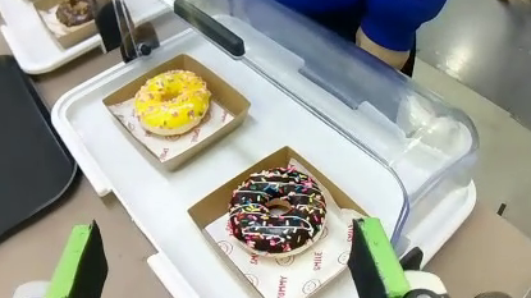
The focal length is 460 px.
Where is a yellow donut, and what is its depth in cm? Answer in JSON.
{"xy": [172, 104], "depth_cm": 54.2}
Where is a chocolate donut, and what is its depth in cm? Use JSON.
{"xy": [265, 234], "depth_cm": 40.9}
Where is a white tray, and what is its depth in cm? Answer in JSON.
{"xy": [39, 55], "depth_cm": 68.2}
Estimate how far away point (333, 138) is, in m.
0.532
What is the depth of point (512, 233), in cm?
42.4
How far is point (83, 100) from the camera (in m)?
0.590
